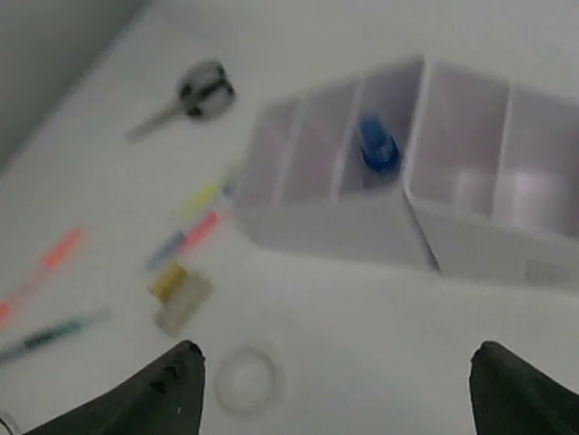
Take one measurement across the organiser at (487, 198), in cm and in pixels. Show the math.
Real size: about 14.2 cm
Edge pixels: (441, 273), (473, 70)
Size in the image = sqrt((473 - 441)^2 + (273 - 70)^2) = 206 px
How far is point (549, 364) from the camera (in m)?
0.42
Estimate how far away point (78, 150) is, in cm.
61.5
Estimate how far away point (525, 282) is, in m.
0.44
